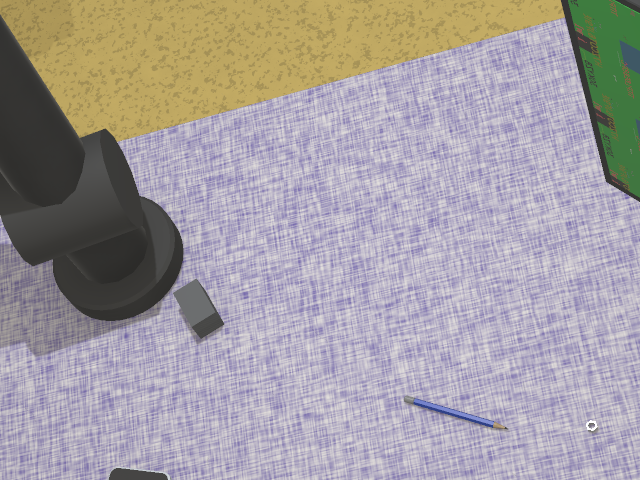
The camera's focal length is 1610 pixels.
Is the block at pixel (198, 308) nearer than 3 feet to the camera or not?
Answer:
no
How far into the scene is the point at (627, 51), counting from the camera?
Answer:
4.2 feet
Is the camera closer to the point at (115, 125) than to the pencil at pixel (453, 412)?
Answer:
no
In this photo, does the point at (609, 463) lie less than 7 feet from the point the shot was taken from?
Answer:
yes
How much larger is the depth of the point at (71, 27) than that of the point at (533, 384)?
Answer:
5.4 feet
